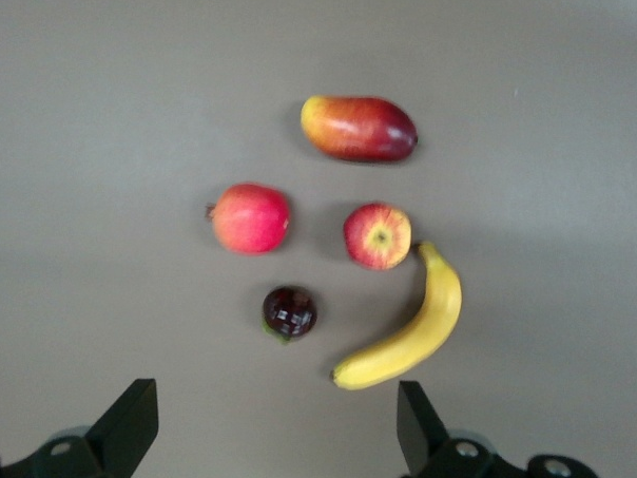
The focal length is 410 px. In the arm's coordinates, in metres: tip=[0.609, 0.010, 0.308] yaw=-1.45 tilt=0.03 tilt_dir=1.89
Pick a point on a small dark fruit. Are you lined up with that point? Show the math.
Small dark fruit: pixel (289, 307)
Going straight down, the gripper lands at: (303, 275)
Offset right in the picture ≈ -0.013 m
Offset up in the picture ≈ -0.026 m
Picture right, in the arm's axes = (cos(yaw), sin(yaw)) = (cos(-1.45), sin(-1.45)) = (0.121, -0.993)
Picture up, in the arm's axes = (-sin(yaw), cos(yaw)) = (0.993, 0.121)
Move = offset right * picture right + offset up * picture up = -0.013 * (0.121, -0.993) + (-0.026) * (0.993, 0.121) = (-0.027, 0.010) m
Goal = tip + move = (0.609, 0.010) + (-0.027, 0.010) = (0.582, 0.020) m
Length of the move = sqrt((-0.027)^2 + 0.010^2) = 0.029 m
Lined up (within 0.02 m)? 0.029 >= 0.02, so no
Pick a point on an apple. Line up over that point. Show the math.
Apple: pixel (378, 228)
Going straight down, the gripper lands at: (303, 275)
Offset right in the picture ≈ 0.077 m
Offset up in the picture ≈ 0.057 m
Picture right, in the arm's axes = (cos(yaw), sin(yaw)) = (cos(-1.45), sin(-1.45)) = (0.121, -0.993)
Picture up, in the arm's axes = (-sin(yaw), cos(yaw)) = (0.993, 0.121)
Move = offset right * picture right + offset up * picture up = 0.077 * (0.121, -0.993) + 0.057 * (0.993, 0.121) = (0.066, -0.070) m
Goal = tip + move = (0.609, 0.010) + (0.066, -0.070) = (0.675, -0.060) m
Length of the move = sqrt(0.066^2 + (-0.070)^2) = 0.096 m
Lined up to begin with (within 0.02 m)? 0.096 >= 0.02, so no
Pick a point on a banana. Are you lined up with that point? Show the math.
Banana: pixel (397, 354)
Going straight down, the gripper lands at: (303, 275)
Offset right in the picture ≈ 0.103 m
Offset up in the picture ≈ -0.083 m
Picture right, in the arm's axes = (cos(yaw), sin(yaw)) = (cos(-1.45), sin(-1.45)) = (0.121, -0.993)
Picture up, in the arm's axes = (-sin(yaw), cos(yaw)) = (0.993, 0.121)
Move = offset right * picture right + offset up * picture up = 0.103 * (0.121, -0.993) + (-0.083) * (0.993, 0.121) = (-0.070, -0.112) m
Goal = tip + move = (0.609, 0.010) + (-0.070, -0.112) = (0.539, -0.102) m
Length of the move = sqrt((-0.070)^2 + (-0.112)^2) = 0.132 m
Lined up (within 0.02 m)? 0.132 >= 0.02, so no
